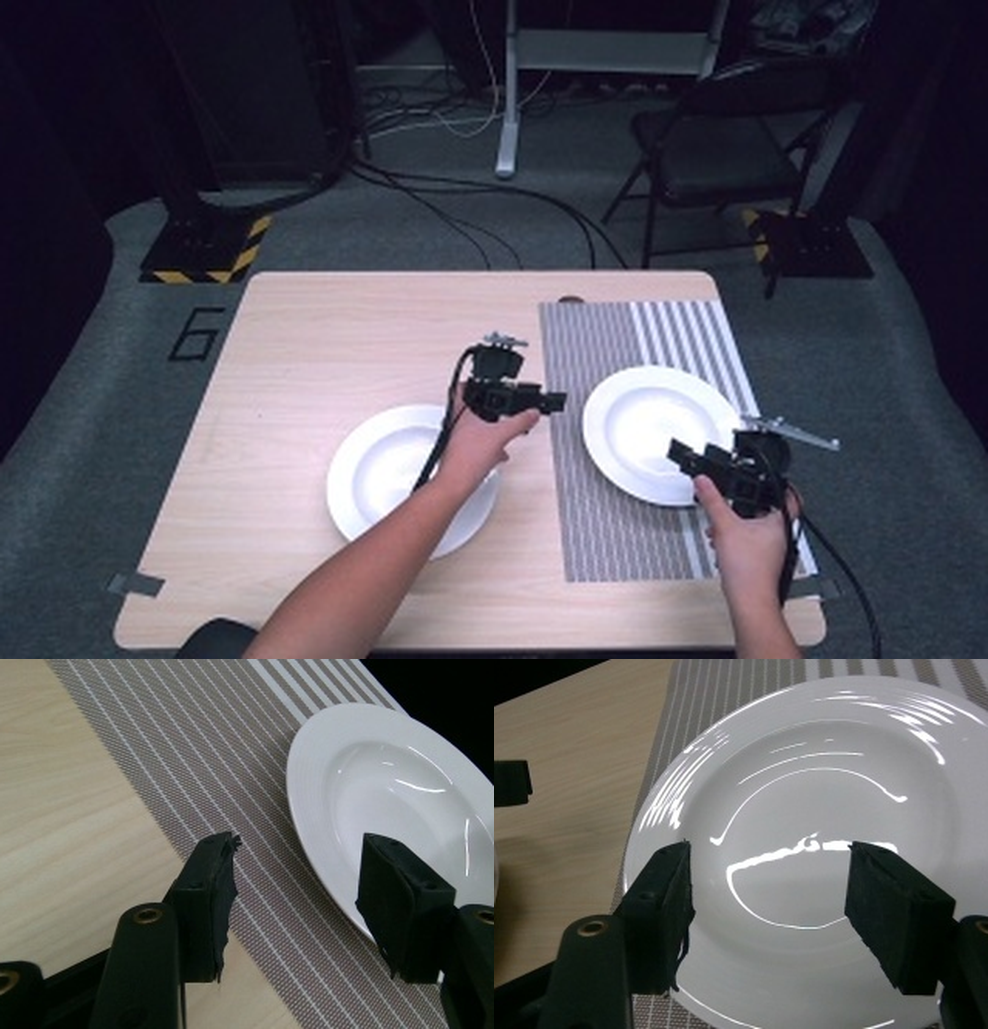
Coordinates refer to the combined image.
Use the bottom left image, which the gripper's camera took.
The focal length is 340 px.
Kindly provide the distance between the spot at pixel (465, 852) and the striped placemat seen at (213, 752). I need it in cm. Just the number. 21.1
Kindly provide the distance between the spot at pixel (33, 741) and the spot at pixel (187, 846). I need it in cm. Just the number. 10.3
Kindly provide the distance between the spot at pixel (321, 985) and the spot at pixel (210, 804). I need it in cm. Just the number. 12.4
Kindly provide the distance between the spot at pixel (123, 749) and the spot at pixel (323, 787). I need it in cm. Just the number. 12.8
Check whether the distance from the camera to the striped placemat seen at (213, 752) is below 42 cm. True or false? true
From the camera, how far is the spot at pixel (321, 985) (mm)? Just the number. 182
